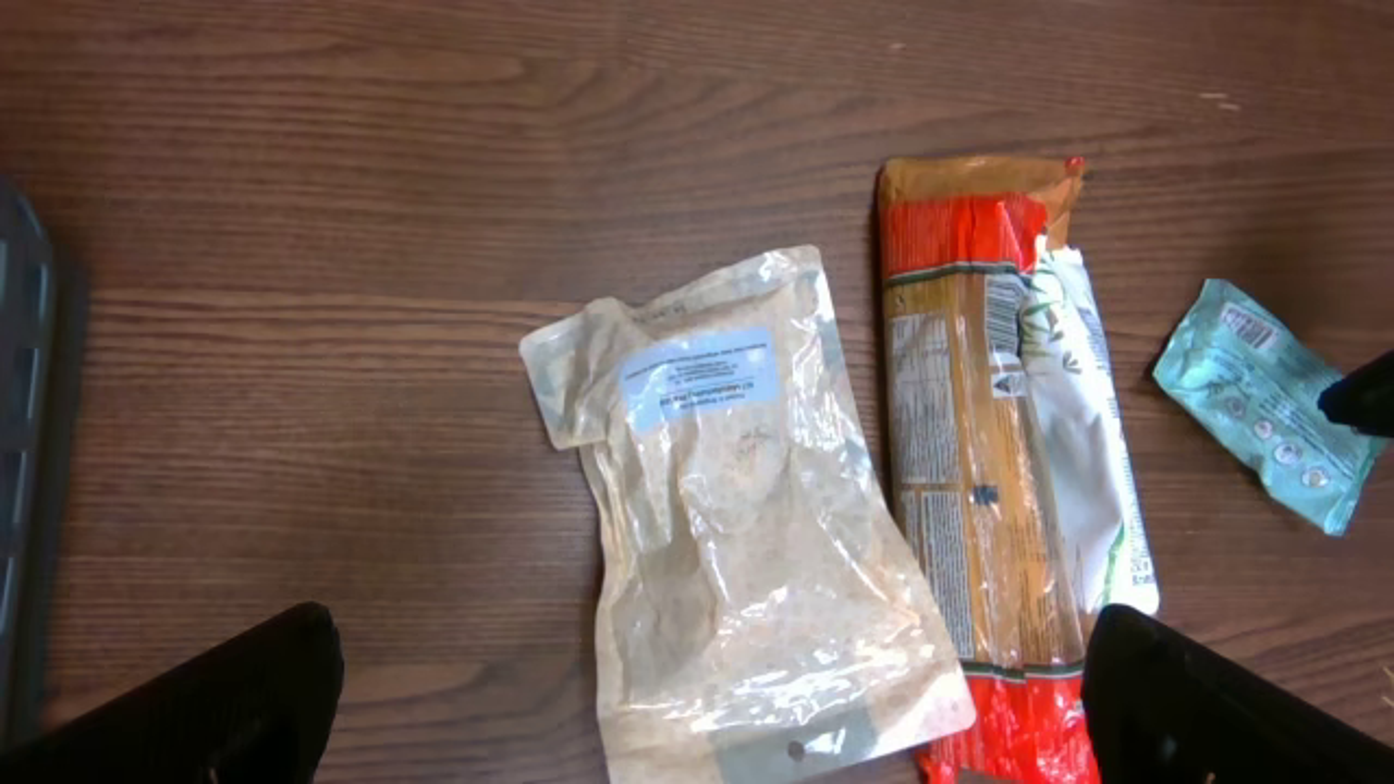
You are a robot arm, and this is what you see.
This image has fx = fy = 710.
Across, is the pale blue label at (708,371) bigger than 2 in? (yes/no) no
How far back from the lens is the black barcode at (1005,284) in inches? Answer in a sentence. Its depth is about 12.3 in.
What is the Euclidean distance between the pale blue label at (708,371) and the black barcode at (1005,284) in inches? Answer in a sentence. That's roughly 5.4 in.
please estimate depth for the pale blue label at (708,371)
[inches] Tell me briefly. 12.3 in.
